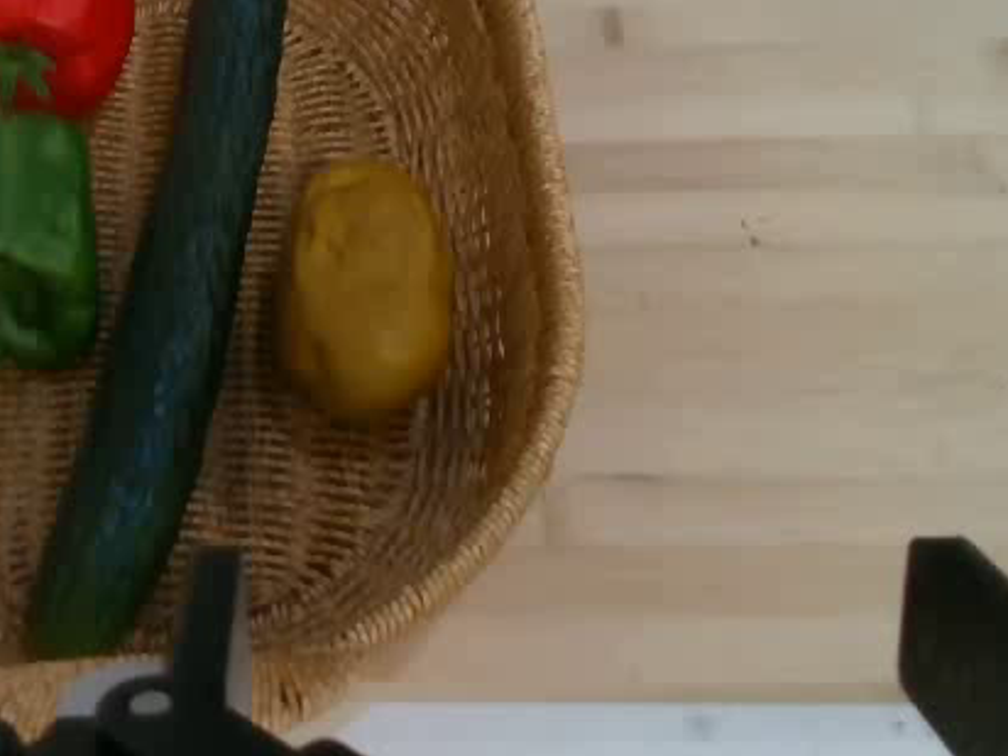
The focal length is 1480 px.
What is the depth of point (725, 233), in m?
0.55
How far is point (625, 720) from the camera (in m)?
0.46
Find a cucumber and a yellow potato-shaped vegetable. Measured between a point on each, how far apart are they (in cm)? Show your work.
Cucumber: pixel (140, 453), depth ≈ 45.8 cm
Yellow potato-shaped vegetable: pixel (370, 267), depth ≈ 46.9 cm
Difference in the image plane ≈ 9.3 cm
Depth difference = 46.9 - 45.8 = 1.1 cm
Straight-line distance = sqrt(difference in the image plane^2 + depth difference^2) = sqrt(9.3^2 + 1.1^2) = 9.4 cm
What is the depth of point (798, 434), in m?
0.51
